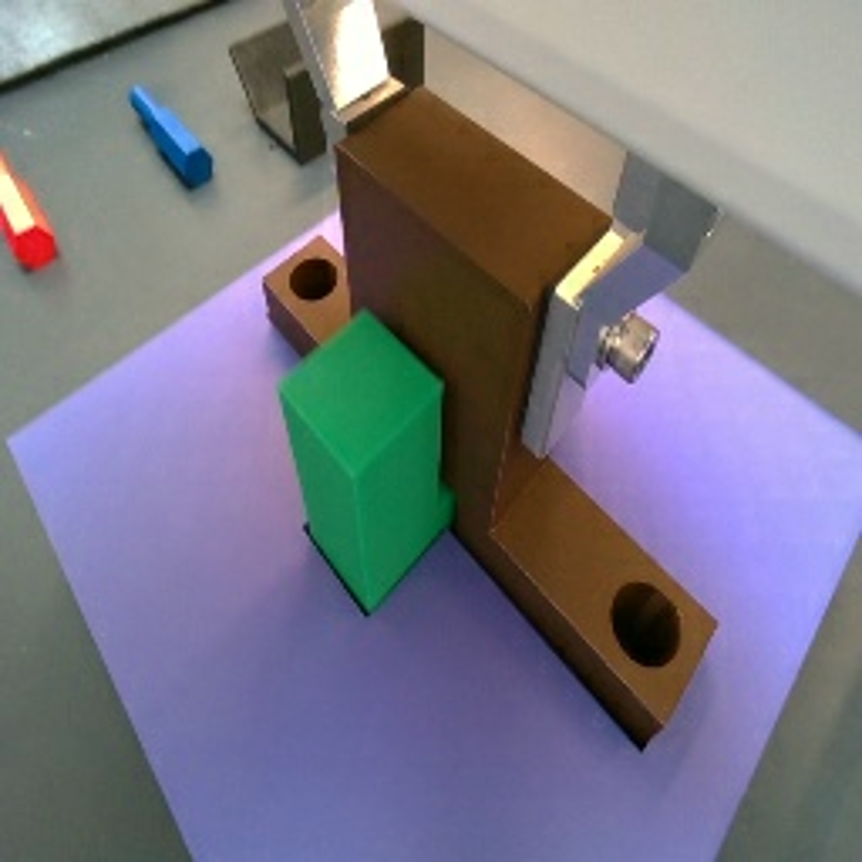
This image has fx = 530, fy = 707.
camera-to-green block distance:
12.7 cm
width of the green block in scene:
3.8 cm
